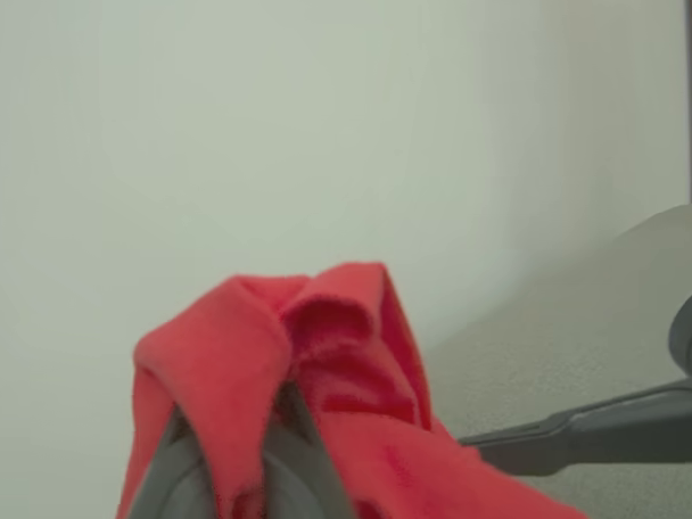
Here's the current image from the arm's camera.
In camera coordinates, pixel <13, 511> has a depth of 25.6 inches.
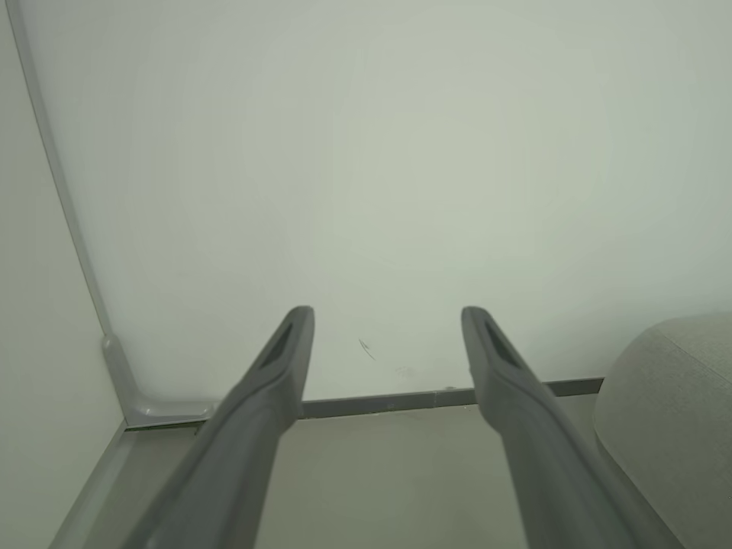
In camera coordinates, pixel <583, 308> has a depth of 32.3 inches.
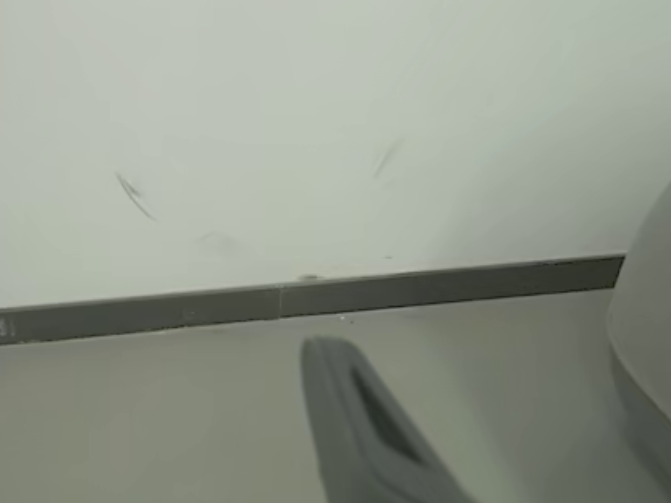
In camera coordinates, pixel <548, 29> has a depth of 33.3 inches.
